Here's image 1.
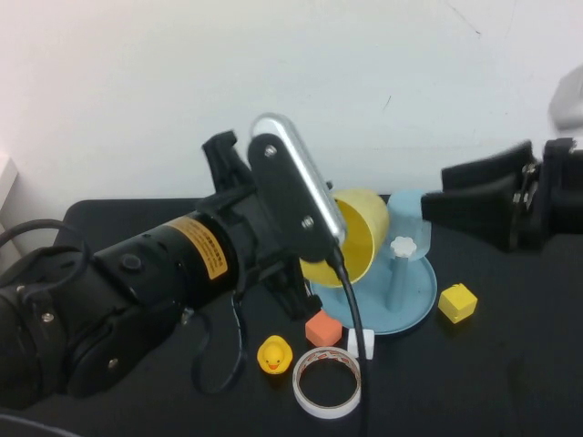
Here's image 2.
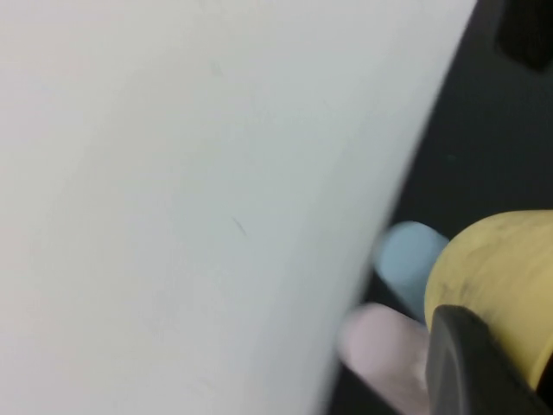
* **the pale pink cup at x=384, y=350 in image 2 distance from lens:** 44 centimeters
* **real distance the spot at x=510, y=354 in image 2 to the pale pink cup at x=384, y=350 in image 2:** 36 centimeters
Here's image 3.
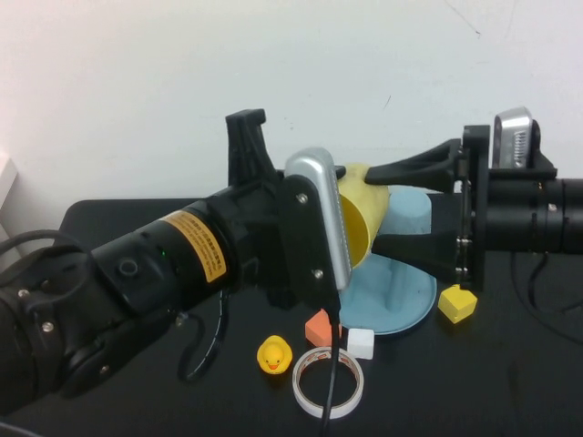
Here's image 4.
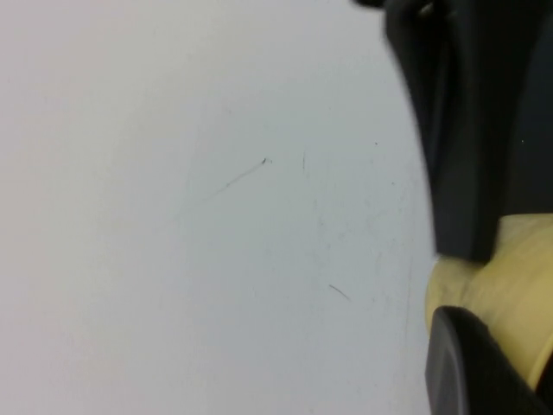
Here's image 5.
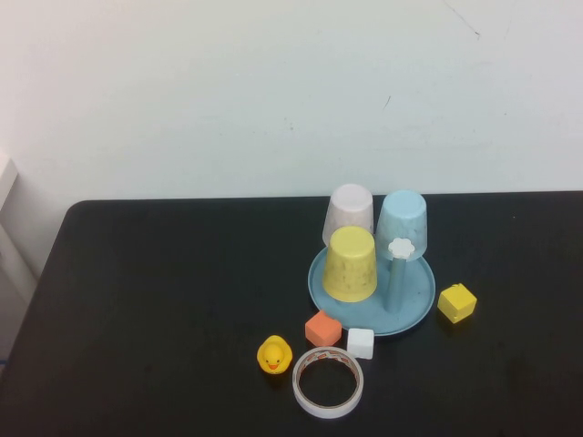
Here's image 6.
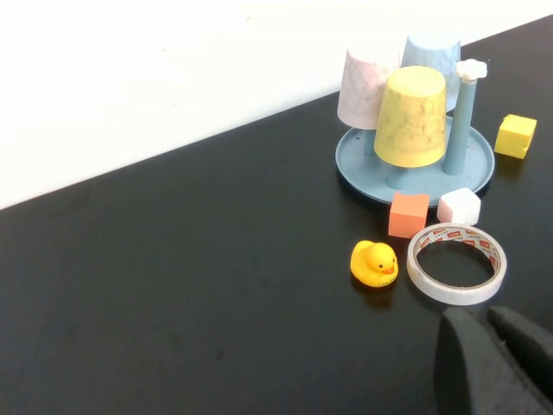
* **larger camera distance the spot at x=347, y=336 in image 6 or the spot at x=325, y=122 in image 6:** the spot at x=325, y=122 in image 6
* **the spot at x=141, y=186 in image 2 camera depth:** 50 centimeters
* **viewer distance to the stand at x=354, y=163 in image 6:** 72 centimeters
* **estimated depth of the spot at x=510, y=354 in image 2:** 9 centimeters
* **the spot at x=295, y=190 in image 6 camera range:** 69 centimeters
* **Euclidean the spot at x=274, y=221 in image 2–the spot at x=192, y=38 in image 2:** 22 centimeters
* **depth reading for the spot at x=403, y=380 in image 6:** 48 centimeters
